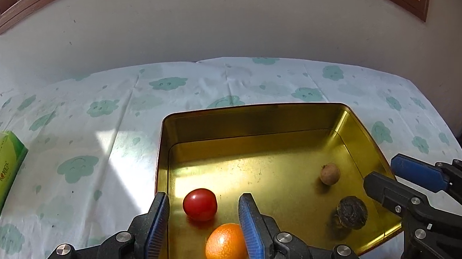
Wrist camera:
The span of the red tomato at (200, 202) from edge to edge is 3.1 cm.
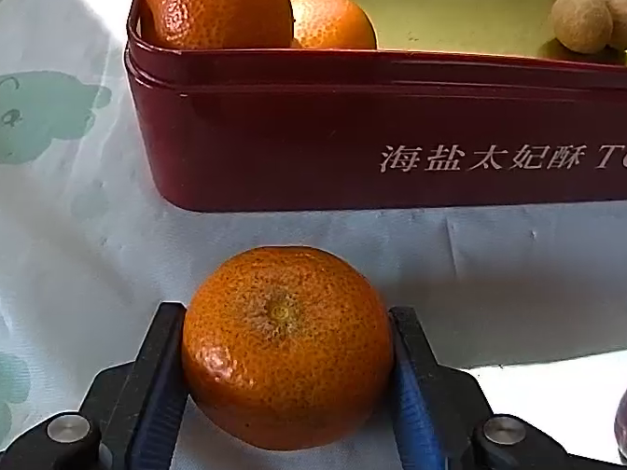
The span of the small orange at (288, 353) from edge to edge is 3.8 cm.
